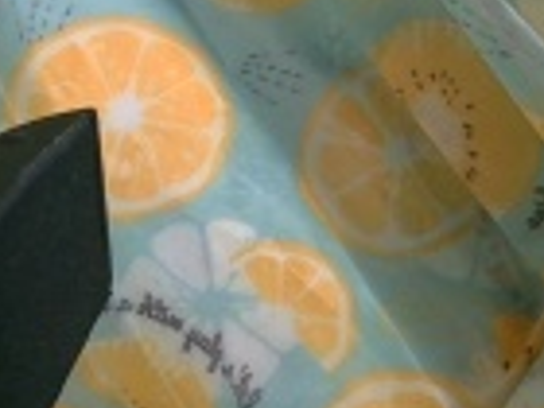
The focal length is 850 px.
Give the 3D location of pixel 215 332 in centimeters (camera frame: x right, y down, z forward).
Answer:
(-1.2, 2.8, 19.4)

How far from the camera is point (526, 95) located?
14.9 centimetres

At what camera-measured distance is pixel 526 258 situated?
7.23 inches

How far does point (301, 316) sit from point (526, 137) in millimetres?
66

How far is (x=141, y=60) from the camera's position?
213 millimetres

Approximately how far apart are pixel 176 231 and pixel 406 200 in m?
0.054

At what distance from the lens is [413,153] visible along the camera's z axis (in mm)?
204

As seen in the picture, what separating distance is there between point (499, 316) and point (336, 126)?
0.196 feet

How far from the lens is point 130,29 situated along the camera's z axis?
8.45 inches

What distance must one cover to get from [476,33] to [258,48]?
7.7cm

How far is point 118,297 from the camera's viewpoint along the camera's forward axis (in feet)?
0.626

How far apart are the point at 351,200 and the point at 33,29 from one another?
0.088 m

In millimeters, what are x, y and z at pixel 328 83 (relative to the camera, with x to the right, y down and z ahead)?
(15, -30, 210)

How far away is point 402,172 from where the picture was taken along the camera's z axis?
20.4cm

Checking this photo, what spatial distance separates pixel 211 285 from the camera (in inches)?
7.79

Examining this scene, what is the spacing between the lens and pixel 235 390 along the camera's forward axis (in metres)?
0.190

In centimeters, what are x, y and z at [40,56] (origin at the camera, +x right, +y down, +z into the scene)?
(-5.5, -3.6, 20.7)

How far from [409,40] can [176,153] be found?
62 millimetres
